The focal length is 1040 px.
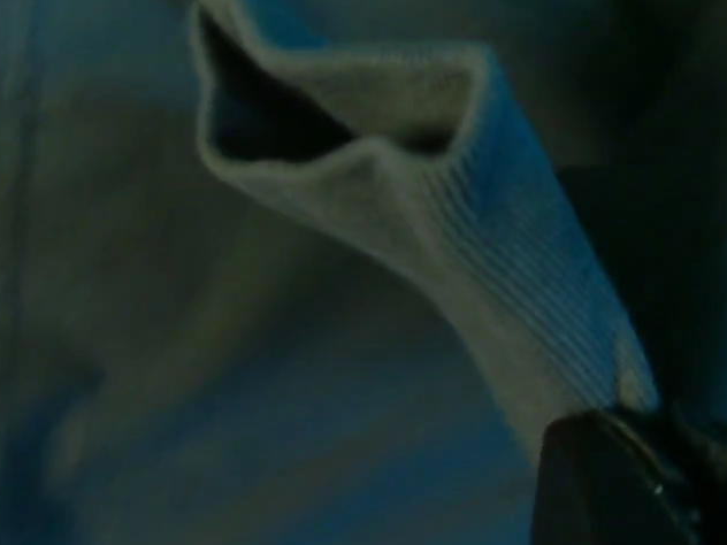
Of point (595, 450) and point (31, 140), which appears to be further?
point (31, 140)

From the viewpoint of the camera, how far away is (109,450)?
25.5cm

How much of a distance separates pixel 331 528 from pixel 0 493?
0.086 metres

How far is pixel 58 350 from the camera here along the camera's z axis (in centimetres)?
24.6

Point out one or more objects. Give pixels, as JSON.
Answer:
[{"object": "sleeve", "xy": [515, 240]}]

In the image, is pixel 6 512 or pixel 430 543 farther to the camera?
pixel 430 543

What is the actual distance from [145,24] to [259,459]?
11.3 centimetres

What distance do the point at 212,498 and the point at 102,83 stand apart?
0.109 m

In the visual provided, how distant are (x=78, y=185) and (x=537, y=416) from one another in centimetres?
14.5

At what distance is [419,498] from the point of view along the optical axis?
283mm

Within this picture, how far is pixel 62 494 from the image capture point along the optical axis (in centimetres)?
25.6

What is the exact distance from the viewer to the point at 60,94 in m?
0.234

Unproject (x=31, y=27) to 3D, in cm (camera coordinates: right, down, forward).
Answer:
(-7.5, -5.6, 22.8)

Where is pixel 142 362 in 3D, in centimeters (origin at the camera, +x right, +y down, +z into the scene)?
(-5.4, 2.2, 25.2)

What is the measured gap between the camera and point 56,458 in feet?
0.828

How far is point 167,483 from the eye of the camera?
0.262 meters

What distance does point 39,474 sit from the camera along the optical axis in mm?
253

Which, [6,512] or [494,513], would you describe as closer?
[6,512]
